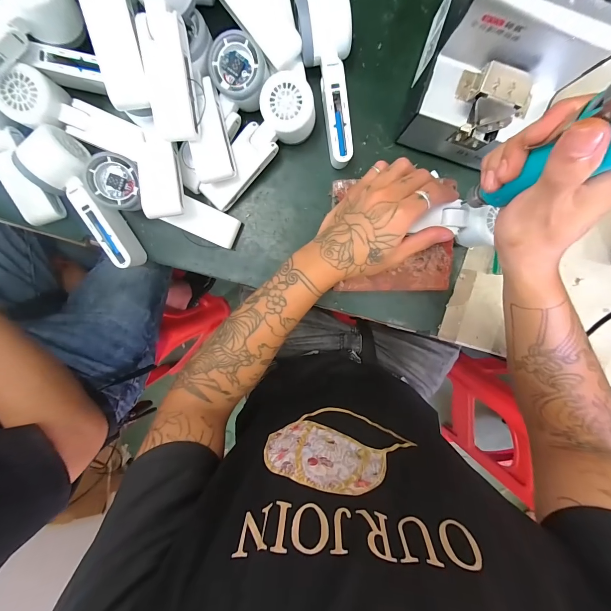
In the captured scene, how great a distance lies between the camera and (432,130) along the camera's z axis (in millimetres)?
352

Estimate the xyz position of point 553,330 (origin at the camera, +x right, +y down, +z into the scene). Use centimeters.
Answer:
(23.6, 2.3, 27.2)

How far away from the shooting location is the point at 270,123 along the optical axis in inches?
12.58

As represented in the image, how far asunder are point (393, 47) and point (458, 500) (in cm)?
48.9

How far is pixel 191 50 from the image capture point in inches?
11.69

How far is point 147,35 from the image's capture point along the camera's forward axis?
0.892 feet

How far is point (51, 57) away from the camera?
31.4 cm

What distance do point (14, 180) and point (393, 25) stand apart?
0.49 m

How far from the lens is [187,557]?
0.650 ft

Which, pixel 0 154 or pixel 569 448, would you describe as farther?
pixel 0 154

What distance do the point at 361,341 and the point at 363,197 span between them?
31.9cm

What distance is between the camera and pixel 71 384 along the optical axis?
38.1cm

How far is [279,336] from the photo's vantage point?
0.34 metres

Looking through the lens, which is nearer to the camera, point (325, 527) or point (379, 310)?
point (325, 527)

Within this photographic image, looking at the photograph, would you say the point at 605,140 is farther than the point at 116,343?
No

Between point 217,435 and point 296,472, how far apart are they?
112 mm

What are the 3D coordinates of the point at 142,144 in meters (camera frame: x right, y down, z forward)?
(-0.179, -0.177, 0.321)

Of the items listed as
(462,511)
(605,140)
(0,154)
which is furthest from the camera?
(0,154)

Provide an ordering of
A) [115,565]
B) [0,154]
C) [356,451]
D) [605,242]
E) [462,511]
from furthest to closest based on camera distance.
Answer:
1. [605,242]
2. [0,154]
3. [356,451]
4. [462,511]
5. [115,565]

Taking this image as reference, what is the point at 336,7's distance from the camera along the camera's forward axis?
0.29m

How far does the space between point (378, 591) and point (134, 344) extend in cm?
57.1

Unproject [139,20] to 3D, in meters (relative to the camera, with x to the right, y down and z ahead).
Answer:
(-0.151, -0.261, 0.266)

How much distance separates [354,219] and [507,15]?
0.19 metres
